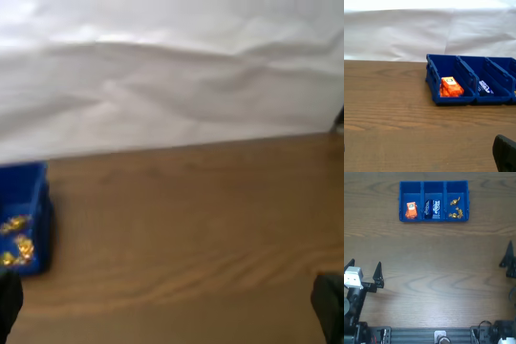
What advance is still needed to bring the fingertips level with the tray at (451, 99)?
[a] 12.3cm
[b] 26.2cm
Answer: b
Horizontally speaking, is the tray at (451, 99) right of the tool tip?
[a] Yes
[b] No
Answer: a
